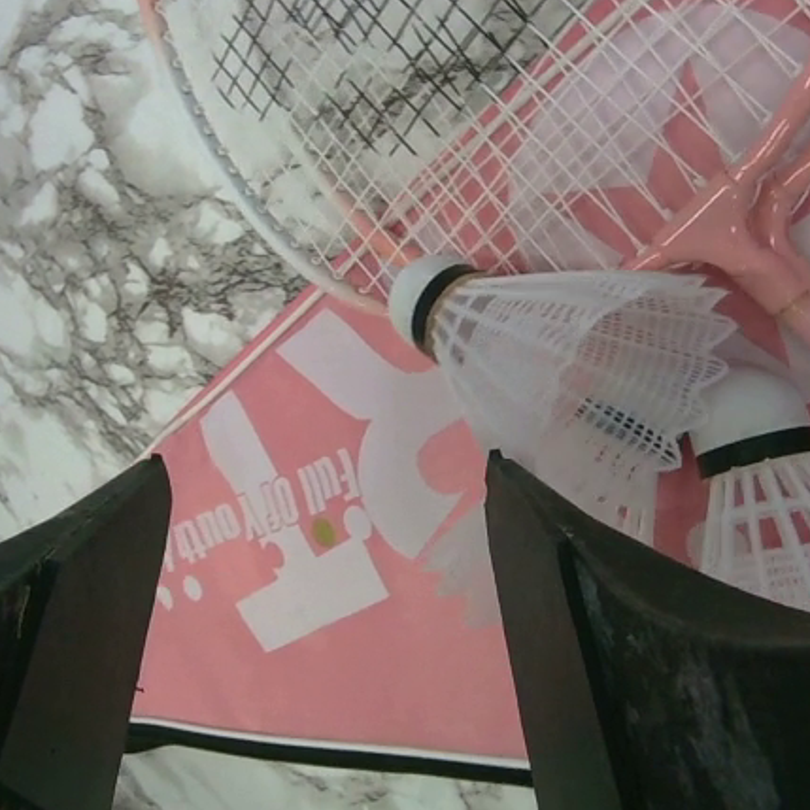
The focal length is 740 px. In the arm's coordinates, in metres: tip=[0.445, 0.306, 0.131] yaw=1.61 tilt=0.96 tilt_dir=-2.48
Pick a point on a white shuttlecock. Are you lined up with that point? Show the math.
White shuttlecock: pixel (580, 371)
Spot straight below the gripper: (554, 403)
Offset right in the image ≈ 0.030 m
Offset up in the image ≈ 0.018 m
Image right, in the arm's axes = (cos(yaw), sin(yaw)) = (cos(1.61), sin(1.61)) = (-0.039, 0.999)
Image up, in the arm's axes = (-sin(yaw), cos(yaw)) = (-0.999, -0.039)
Move = offset right × image right + offset up × image up = 0.030 × (-0.039, 0.999) + 0.018 × (-0.999, -0.039) = (-0.019, 0.029) m
New position = tip + move = (0.445, 0.306) + (-0.019, 0.029) = (0.426, 0.335) m
Distance to move = √((-0.019)² + 0.029²) = 0.035 m
Lined up (within 0.02 m)? 0.035 ≥ 0.02, so no
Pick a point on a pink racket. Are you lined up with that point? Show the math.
Pink racket: pixel (516, 97)
Spot straight below the gripper: (554, 403)
Offset right in the image ≈ -0.009 m
Offset up in the image ≈ 0.090 m
Image right, in the arm's axes = (cos(yaw), sin(yaw)) = (cos(1.61), sin(1.61)) = (-0.039, 0.999)
Image up, in the arm's axes = (-sin(yaw), cos(yaw)) = (-0.999, -0.039)
Move = offset right × image right + offset up × image up = -0.009 × (-0.039, 0.999) + 0.090 × (-0.999, -0.039) = (-0.090, -0.013) m
New position = tip + move = (0.445, 0.306) + (-0.090, -0.013) = (0.355, 0.293) m
Distance to move = √((-0.090)² + (-0.013)²) = 0.091 m
Lined up (within 0.02 m)? 0.091 ≥ 0.02, so no
